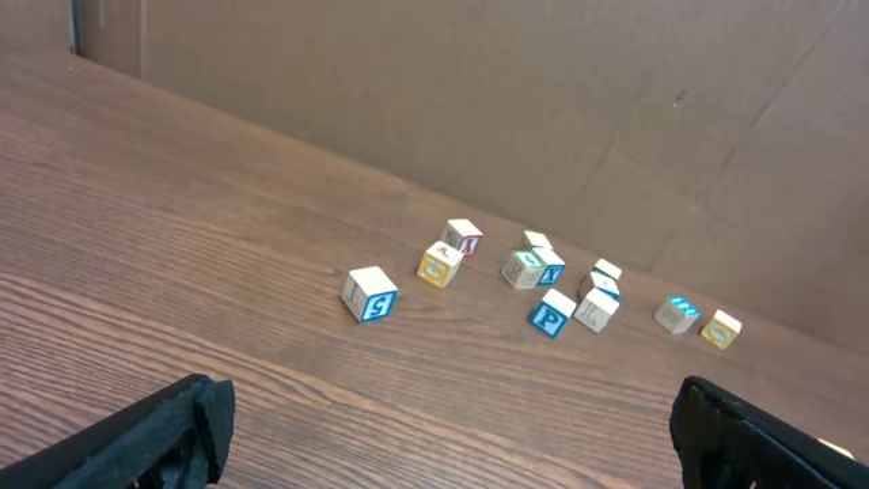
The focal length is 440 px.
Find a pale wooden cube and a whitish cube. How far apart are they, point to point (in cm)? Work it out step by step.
Pale wooden cube: at (370, 294), depth ≈ 34.0 cm
Whitish cube: at (676, 314), depth ≈ 51.2 cm
Difference across the image ≈ 33.5 cm
Depth difference = 51.2 − 34.0 = 17.2 cm
Total distance = √(difference across the image² + depth difference²) = √(33.5² + 17.2²) = 37.7 cm
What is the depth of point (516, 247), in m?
0.561
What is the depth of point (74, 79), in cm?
52.5
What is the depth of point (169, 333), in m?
0.282
